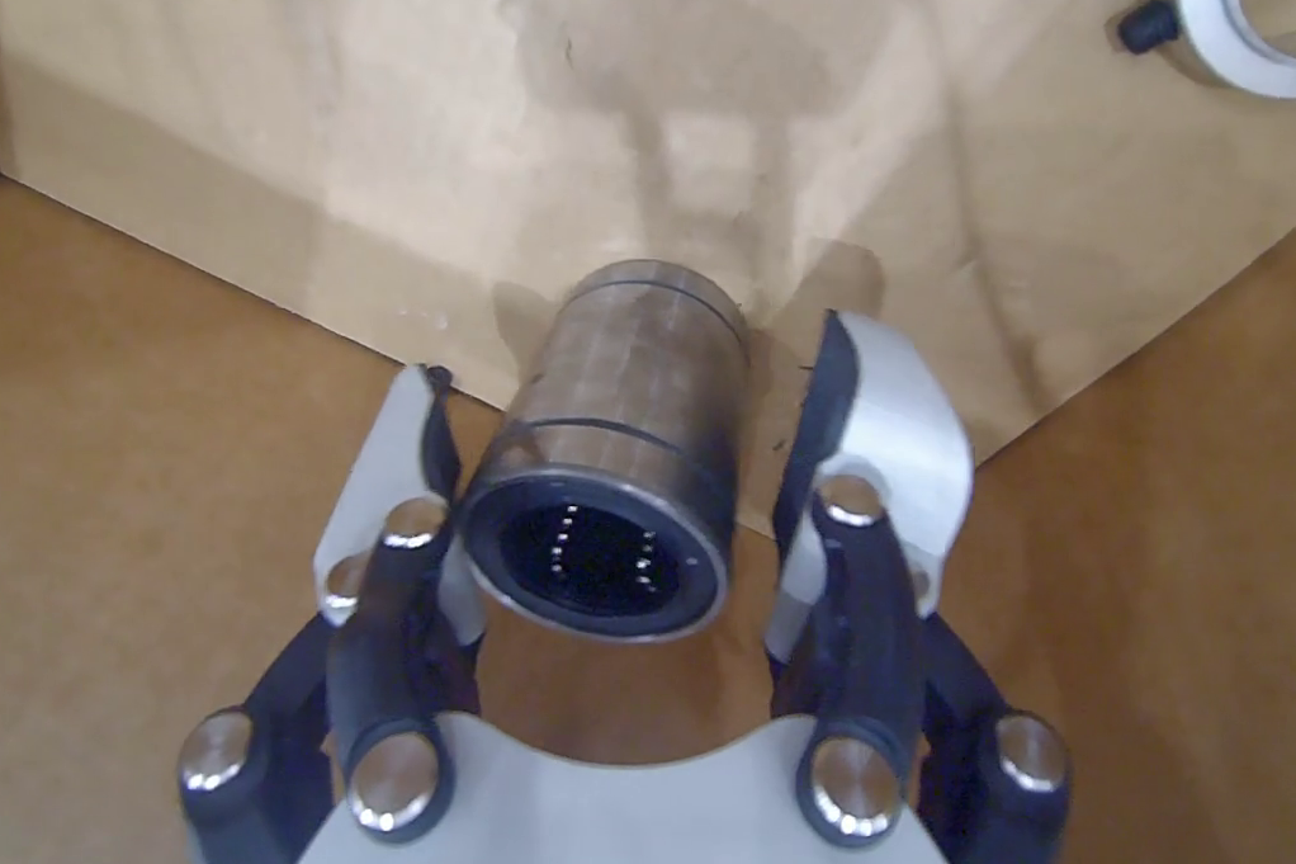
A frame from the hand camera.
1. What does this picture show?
A two-fingered robot gripper has its open fingers on either side of a metal cylinder lying on a brown surface.
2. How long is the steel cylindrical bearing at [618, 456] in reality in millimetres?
81 mm
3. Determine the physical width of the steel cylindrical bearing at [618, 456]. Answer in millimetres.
44 mm
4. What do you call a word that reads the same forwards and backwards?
It is called a palindrome.
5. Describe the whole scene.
A grey and black gripper reaches in from the bottom of the view, with a hollow metal cylinder between its fingers. The surface below is brown, with a lighter tan sheet covering the far part and shadows falling across it. Part of a pale ring-shaped object with a black knob shows in the top right corner.
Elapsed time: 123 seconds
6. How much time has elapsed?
123 seconds
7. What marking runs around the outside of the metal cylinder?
Dark, narrow grooves run around it near each end.
